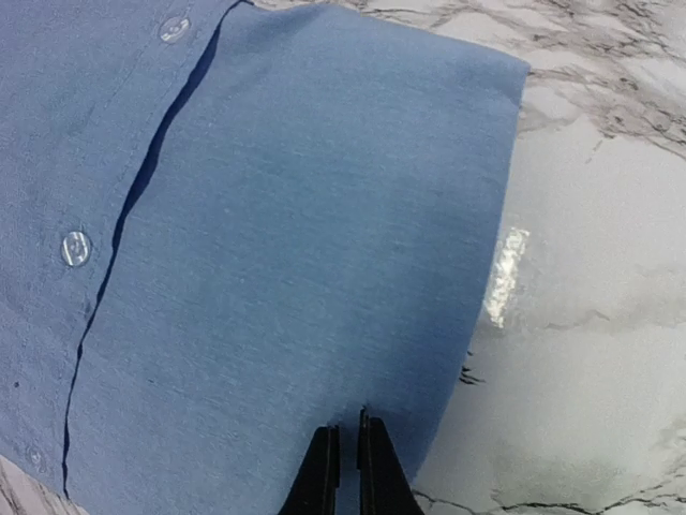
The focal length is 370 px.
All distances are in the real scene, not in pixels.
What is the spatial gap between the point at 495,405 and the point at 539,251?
0.168 feet

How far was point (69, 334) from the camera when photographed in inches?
4.77

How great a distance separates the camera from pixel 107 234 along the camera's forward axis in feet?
0.417

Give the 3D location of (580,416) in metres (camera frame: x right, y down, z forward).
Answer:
(0.078, 0.051, 0.091)

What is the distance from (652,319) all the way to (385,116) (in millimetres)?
113

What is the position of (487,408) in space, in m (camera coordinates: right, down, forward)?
(0.048, 0.048, 0.103)

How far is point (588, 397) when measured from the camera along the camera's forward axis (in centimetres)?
9.2

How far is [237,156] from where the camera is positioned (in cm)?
12.4

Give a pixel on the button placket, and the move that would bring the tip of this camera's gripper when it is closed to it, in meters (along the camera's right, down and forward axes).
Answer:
(97,238), offset (-0.096, -0.058, 0.034)

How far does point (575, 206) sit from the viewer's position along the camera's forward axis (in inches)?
4.17

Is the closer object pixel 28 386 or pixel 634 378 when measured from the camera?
pixel 634 378

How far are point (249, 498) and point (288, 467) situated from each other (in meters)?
0.021

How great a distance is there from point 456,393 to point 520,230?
57 millimetres

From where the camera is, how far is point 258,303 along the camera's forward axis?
11.3 cm

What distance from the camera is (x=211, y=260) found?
118mm

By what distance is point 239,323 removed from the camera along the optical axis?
0.113 m
